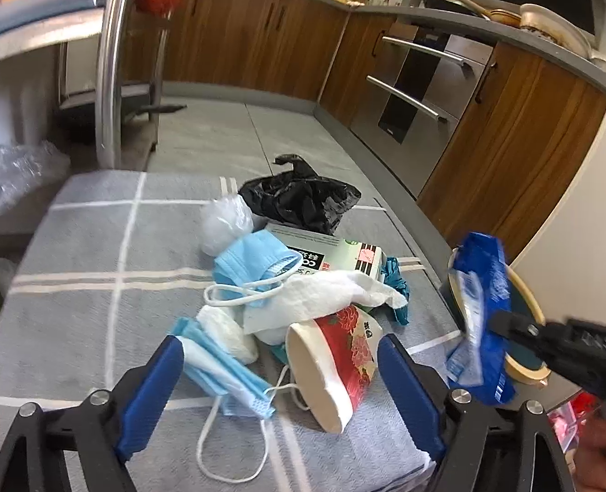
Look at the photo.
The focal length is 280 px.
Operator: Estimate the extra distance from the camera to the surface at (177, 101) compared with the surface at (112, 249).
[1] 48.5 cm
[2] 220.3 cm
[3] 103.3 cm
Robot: 3
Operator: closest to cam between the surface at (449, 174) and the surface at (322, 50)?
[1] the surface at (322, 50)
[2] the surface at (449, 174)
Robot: 2
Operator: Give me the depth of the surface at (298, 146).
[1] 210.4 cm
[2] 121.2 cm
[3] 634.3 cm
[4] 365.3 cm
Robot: 2
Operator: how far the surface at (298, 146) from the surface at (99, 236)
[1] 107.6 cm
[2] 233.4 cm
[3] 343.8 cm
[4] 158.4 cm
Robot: 1
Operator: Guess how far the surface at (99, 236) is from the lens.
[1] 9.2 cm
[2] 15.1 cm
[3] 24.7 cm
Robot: 3
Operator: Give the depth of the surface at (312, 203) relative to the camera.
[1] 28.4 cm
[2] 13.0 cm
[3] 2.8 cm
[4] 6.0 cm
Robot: 1
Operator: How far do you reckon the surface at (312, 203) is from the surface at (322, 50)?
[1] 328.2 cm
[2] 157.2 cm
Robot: 2
